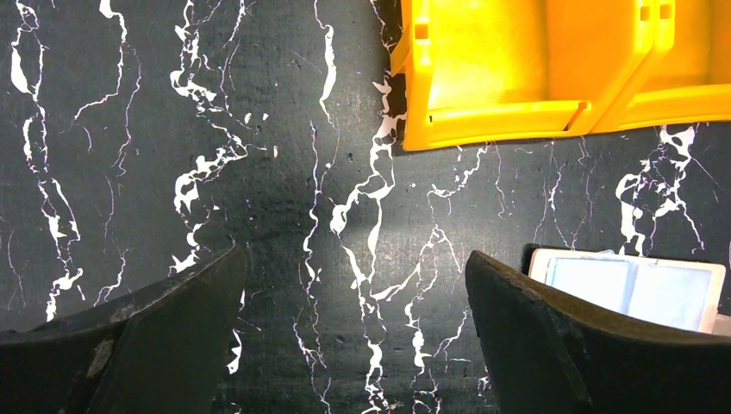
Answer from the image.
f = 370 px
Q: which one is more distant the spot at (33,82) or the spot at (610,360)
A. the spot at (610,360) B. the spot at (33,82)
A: B
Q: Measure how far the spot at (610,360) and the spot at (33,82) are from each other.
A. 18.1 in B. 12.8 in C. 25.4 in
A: B
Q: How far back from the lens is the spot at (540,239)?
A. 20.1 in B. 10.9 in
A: B
